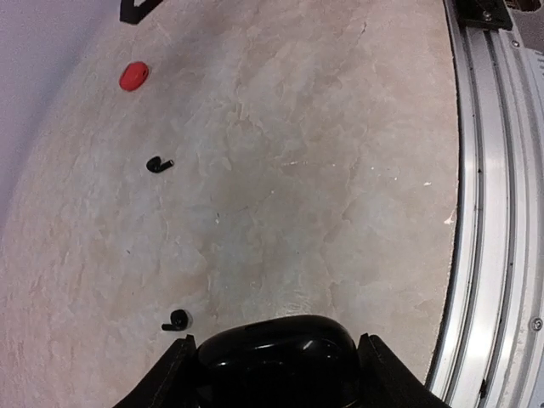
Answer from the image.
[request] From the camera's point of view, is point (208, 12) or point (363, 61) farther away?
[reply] point (208, 12)
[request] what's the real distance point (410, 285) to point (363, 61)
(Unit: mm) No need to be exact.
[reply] 217
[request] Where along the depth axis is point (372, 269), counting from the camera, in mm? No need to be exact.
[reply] 210
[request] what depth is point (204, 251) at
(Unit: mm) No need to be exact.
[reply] 262
